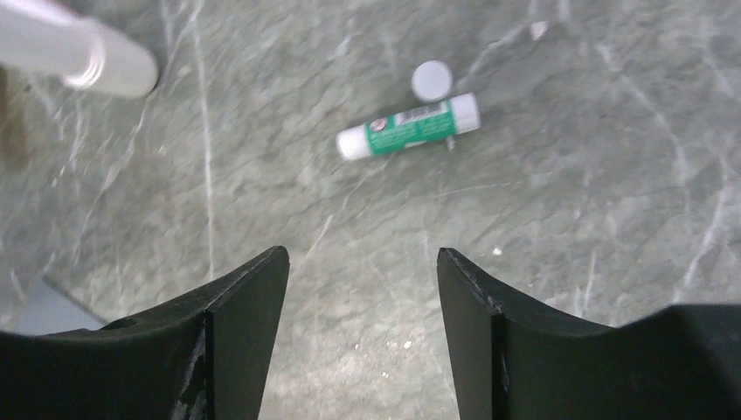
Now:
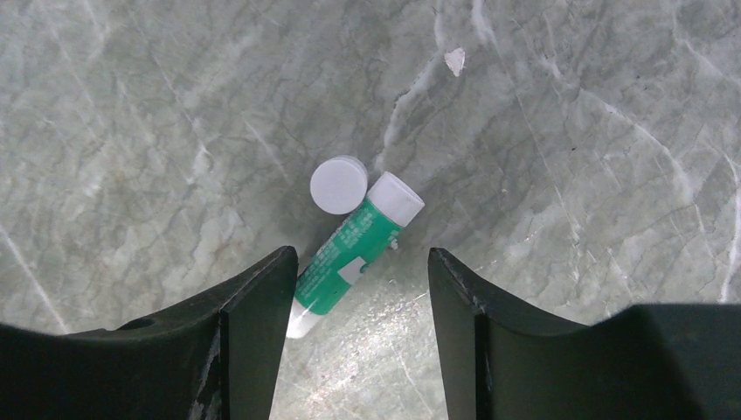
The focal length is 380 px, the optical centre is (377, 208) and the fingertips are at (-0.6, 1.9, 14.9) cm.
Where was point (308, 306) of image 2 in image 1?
[371, 148]
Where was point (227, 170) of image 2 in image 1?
[357, 58]
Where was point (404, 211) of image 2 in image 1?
[466, 122]
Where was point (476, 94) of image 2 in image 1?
[544, 56]
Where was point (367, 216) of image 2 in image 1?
[443, 119]
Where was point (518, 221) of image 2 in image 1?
[546, 157]
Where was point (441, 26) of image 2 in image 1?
[535, 3]
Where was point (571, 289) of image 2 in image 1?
[570, 223]
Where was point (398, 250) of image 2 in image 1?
[452, 150]
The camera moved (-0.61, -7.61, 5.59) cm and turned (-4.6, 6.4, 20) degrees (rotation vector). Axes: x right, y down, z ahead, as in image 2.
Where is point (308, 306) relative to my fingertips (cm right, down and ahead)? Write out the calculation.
In image 1: (371, 148)
Lens distortion: small
Corrected for the turn = (371, 148) rotated by (4.6, -6.4, -20) degrees = (303, 129)
Disparity in y = 129 - 306 = -177 px
Pixels from centre = 129 - 208 = -79 px
Depth = (focal length × move down - pixels from centre × move ahead) / disparity = (380 × (-7.61) - (-79) × 5.59) / (-177) = (-2891.8 - (-441.61)) / (-177) = -2450.19 / (-177) = 13.8 cm
Right of the camera = (x - centre x) × depth / focal length = (308 - 377) × 13.8 / 380 = -2.5 cm
Down from the camera = (y - centre y) × depth / focal length = (306 - 208) × 13.8 / 380 = 3.6 cm
Offset = (right, down, depth) - fingertips = (-2.5, 3.6, 13.8) - (-0.6, 1.9, 14.9) = (-1.9, 1.7, -1.1) cm
Would closing now pinch that exact spot? yes
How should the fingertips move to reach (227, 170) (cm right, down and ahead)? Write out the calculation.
In image 1: (357, 58)
Lens distortion: small
Corrected for the turn = (357, 58) rotated by (4.6, -6.4, -20) degrees = (255, 43)
Disparity in y = 43 - 170 = -127 px
Pixels from centre = 43 - 208 = -165 px
Depth = (focal length × move down - pixels from centre × move ahead) / disparity = (380 × (-7.61) - (-165) × 5.59) / (-127) = (-2891.8 - (-922.35)) / (-127) = -1969.45 / (-127) = 15.5 cm
Right of the camera = (x - centre x) × depth / focal length = (227 - 377) × 15.5 / 380 = -6.1 cm
Down from the camera = (y - centre y) × depth / focal length = (170 - 208) × 15.5 / 380 = -1.6 cm
Offset = (right, down, depth) - fingertips = (-6.1, -1.6, 15.5) - (-0.6, 1.9, 14.9) = (-5.5, -3.5, 0.6) cm
Would closing now pinch that exact spot? no
